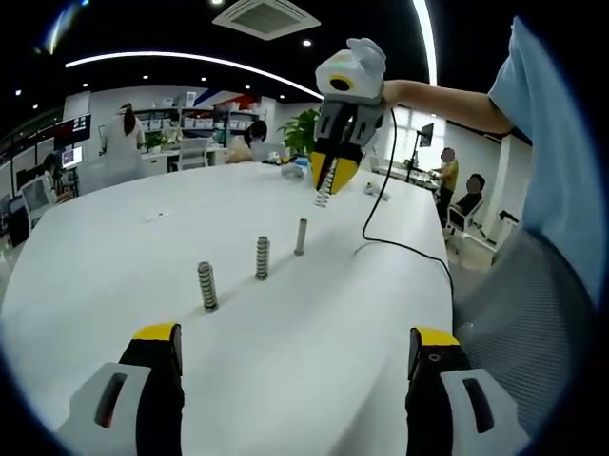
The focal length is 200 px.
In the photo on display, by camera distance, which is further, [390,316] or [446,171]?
[446,171]

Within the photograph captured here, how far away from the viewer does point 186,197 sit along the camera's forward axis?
0.52 meters

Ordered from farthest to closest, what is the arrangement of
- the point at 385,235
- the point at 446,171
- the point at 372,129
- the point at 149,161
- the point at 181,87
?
1. the point at 181,87
2. the point at 446,171
3. the point at 149,161
4. the point at 385,235
5. the point at 372,129

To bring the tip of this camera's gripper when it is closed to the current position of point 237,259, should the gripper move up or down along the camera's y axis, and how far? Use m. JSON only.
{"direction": "up", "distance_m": 0.023}

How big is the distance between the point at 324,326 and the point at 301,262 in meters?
0.12

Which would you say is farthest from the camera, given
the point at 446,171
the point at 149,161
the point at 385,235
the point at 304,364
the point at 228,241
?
the point at 446,171

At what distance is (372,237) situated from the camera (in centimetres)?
41.5

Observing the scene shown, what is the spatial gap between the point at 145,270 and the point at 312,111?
0.85 m

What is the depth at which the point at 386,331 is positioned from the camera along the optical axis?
19.3 cm

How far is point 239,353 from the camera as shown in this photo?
6.02 inches

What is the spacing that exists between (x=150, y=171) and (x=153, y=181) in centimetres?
213.3

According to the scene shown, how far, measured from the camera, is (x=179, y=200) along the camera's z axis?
1.592 feet

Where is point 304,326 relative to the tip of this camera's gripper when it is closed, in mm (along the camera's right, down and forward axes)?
(2, 35, 78)

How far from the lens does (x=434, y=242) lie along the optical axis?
1.444 ft

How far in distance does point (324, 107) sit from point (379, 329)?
28.5 cm

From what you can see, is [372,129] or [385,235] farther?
[385,235]

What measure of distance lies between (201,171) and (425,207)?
1.15m

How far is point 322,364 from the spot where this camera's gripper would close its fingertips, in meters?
0.07

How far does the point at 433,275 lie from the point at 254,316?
31.1 centimetres

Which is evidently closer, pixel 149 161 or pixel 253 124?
pixel 253 124

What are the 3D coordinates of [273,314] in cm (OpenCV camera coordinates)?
(-2.8, 8.5, 20.3)

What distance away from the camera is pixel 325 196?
0.25m

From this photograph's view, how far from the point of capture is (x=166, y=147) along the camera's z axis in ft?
8.92

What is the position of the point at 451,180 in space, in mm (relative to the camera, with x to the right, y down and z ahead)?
(2367, -874, 2371)

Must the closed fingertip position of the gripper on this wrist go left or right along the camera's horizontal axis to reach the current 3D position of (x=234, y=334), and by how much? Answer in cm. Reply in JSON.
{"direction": "left", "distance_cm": 6.7}

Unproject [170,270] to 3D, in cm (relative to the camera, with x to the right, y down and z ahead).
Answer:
(-18.0, 4.8, 23.7)

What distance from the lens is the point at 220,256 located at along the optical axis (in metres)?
0.28
